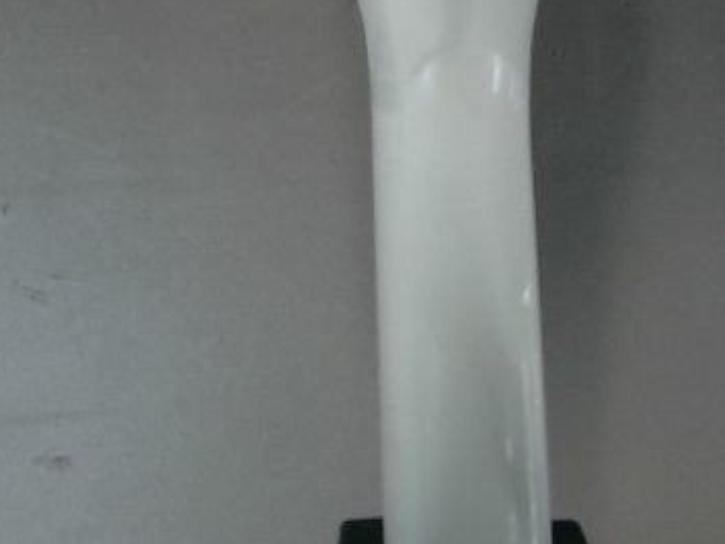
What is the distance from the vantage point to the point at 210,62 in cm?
24.2

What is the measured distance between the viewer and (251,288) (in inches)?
10.03

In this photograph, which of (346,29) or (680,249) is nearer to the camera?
(346,29)

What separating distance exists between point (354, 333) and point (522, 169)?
12.5 centimetres

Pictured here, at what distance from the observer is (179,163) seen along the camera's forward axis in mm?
246

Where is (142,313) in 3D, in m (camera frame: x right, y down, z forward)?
(-0.058, 0.011, 0.253)

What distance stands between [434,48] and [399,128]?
0.50 inches

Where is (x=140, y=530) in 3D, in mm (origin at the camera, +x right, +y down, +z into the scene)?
(-60, 70, 264)

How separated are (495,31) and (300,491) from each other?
164 mm

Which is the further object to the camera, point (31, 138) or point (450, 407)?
point (31, 138)

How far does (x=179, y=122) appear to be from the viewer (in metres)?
0.244

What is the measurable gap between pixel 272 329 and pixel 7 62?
9.5 centimetres

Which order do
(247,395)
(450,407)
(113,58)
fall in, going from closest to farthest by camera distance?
(450,407) → (113,58) → (247,395)

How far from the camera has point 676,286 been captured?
0.880 feet

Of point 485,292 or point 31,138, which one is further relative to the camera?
point 31,138

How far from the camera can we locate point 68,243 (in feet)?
0.811

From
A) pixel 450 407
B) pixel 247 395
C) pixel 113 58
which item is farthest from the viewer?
pixel 247 395

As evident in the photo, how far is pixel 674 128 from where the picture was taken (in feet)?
0.850

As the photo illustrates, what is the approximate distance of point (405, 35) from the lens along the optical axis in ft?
0.457

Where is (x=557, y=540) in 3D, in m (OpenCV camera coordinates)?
(0.030, 0.041, 0.148)

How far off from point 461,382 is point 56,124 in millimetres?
148

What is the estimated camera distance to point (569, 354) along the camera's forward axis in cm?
26.8
